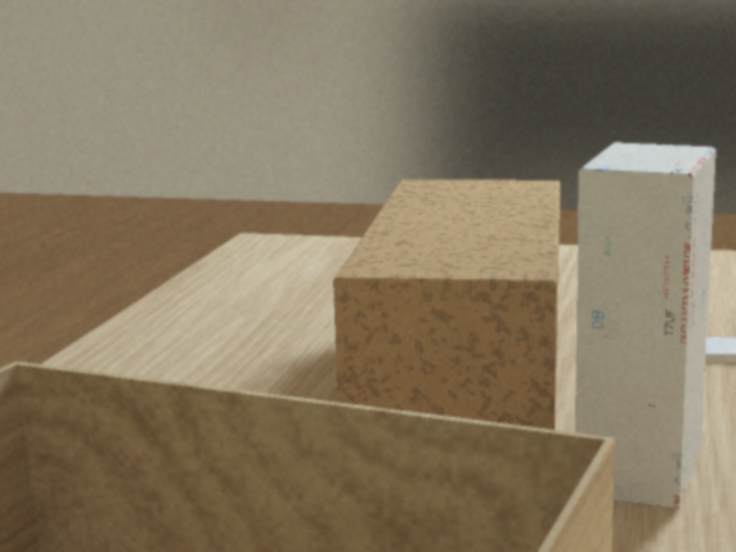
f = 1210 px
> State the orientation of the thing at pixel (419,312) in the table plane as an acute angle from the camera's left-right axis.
~81 deg
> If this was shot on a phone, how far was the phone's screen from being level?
~74 deg
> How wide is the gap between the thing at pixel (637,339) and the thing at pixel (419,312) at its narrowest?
~0.9 cm
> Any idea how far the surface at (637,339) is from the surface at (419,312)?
~6.4 cm
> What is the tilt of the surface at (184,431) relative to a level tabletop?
~90 deg
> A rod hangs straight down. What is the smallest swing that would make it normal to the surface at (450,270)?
~0 deg
